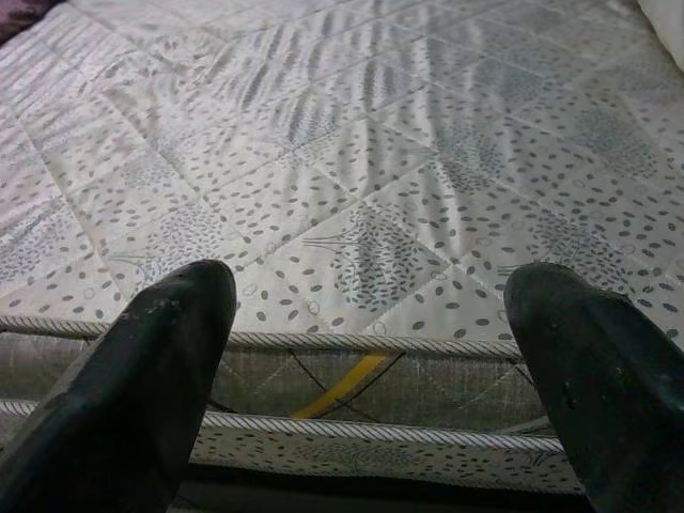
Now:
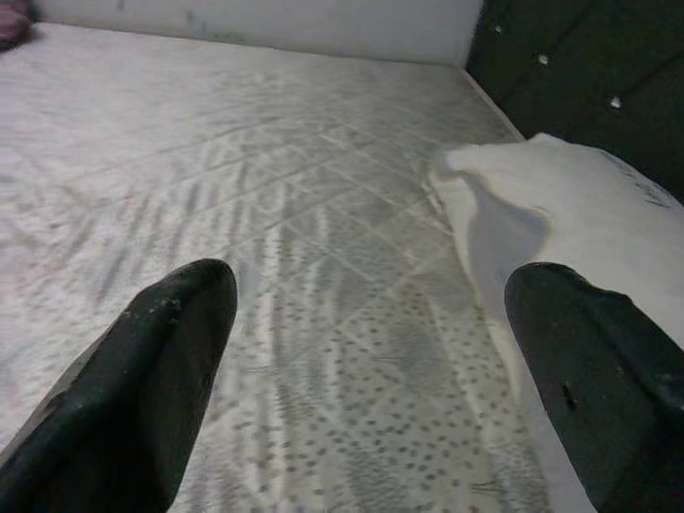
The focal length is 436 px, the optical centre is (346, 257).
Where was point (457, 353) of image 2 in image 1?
[670, 141]
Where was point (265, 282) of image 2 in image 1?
[416, 82]
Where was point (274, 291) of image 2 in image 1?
[427, 87]
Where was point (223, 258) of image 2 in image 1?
[366, 67]
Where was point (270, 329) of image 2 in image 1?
[429, 117]
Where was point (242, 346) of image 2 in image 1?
[398, 132]
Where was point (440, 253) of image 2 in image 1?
[632, 50]
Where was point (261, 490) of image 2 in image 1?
[437, 245]
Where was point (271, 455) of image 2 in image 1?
[446, 218]
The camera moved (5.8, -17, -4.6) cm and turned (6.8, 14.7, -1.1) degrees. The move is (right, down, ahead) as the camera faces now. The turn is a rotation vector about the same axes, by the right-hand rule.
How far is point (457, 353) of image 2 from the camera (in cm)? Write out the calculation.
Match in image 1: (670, 141)
Lens distortion: small
Corrected for the turn = (670, 141) rotated by (-6.8, -14.7, 1.1) degrees = (518, 211)
Shift in y = 211 − 353 = -142 px
Pixels from centre = 211 − 257 = -46 px
Depth = (focal length × move down − pixels from centre × move ahead) / shift = (436 × (-17) − (-46) × (-4.6)) / (-142) = (-7412 − 211.6) / (-142) = -7623.6 / (-142) = 53.7 cm
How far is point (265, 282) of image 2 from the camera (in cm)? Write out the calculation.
Match in image 1: (416, 82)
Lens distortion: small
Corrected for the turn = (416, 82) rotated by (-6.8, -14.7, 1.1) degrees = (305, 141)
Shift in y = 141 − 282 = -141 px
Pixels from centre = 141 − 257 = -116 px
Depth = (focal length × move down − pixels from centre × move ahead) / shift = (436 × (-17) − (-116) × (-4.6)) / (-141) = (-7412 − 533.6) / (-141) = -7945.6 / (-141) = 56.4 cm
